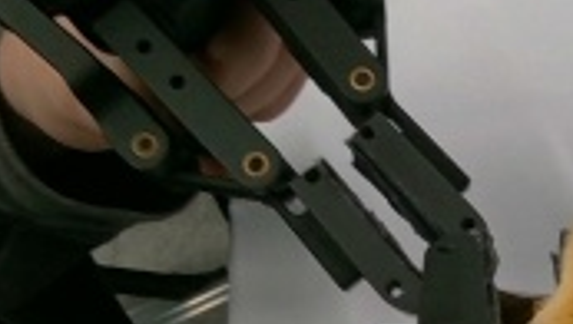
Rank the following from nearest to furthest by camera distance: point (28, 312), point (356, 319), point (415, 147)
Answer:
point (415, 147)
point (356, 319)
point (28, 312)

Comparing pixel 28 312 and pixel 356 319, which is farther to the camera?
pixel 28 312

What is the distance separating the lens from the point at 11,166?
260 millimetres

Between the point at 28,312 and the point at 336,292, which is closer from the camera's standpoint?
the point at 336,292

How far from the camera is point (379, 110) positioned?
153mm

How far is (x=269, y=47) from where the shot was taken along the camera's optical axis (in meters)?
0.208

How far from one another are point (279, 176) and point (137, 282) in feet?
4.402

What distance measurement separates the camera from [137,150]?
6.12 inches

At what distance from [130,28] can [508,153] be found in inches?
7.82

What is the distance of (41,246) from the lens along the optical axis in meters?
0.323

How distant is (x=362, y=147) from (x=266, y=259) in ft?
0.712

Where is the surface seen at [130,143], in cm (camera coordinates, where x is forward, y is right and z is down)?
(15.5, -3.0, -0.3)

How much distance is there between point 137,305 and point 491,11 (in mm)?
1274

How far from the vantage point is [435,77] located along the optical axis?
0.382 meters

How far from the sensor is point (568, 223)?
0.264 meters

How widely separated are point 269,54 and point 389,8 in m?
0.270

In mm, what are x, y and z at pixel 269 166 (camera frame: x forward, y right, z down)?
(147, -3, 1)

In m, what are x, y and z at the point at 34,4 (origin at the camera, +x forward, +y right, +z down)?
(0.164, -0.049, -0.031)

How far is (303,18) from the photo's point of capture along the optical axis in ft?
0.511

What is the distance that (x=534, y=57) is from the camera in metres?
0.347

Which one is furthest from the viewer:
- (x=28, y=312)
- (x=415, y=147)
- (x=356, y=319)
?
(x=28, y=312)

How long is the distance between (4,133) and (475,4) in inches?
10.28
